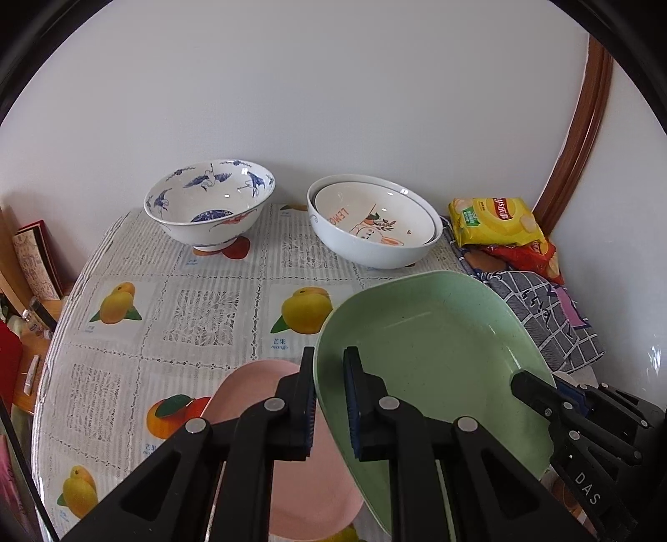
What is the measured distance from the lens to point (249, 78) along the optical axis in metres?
0.269

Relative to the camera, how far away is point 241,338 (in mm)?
250

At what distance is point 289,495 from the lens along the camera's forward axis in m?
0.156

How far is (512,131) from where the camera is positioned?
0.357 m

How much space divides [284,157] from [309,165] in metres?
0.045

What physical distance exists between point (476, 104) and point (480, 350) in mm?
453

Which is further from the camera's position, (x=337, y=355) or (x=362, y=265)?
(x=362, y=265)

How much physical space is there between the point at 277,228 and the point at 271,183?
0.083m

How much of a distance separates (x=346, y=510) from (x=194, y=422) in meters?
0.164

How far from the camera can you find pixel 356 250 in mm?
295

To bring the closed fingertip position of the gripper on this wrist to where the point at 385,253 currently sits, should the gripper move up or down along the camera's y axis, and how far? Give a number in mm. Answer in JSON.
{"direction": "up", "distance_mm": 77}

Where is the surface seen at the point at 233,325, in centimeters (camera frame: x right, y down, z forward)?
(-10.2, 3.7, 25.8)

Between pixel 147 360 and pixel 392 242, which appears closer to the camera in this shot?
pixel 147 360

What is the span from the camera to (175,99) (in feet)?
0.855

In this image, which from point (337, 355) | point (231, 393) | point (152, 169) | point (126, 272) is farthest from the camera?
point (152, 169)

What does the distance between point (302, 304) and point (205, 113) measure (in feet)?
1.097

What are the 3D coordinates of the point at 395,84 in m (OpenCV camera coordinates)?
(0.106, -0.329, 0.301)

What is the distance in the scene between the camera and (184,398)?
0.198 m

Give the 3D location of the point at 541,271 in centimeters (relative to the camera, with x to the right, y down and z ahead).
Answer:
(41.6, -3.7, 37.4)

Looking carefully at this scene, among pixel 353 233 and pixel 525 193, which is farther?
pixel 525 193

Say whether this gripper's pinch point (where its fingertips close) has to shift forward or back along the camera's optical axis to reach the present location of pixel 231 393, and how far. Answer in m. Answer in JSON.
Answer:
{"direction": "forward", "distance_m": 0.064}

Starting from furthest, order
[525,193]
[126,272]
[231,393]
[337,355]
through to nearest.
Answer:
[525,193] → [126,272] → [231,393] → [337,355]

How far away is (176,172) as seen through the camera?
0.310 m

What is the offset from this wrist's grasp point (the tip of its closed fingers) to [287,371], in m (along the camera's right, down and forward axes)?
(-0.036, 0.036, 0.083)

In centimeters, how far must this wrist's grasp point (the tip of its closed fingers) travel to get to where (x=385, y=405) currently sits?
5.8

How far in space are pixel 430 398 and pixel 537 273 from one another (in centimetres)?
44.3

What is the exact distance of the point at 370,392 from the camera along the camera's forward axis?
3.34 inches
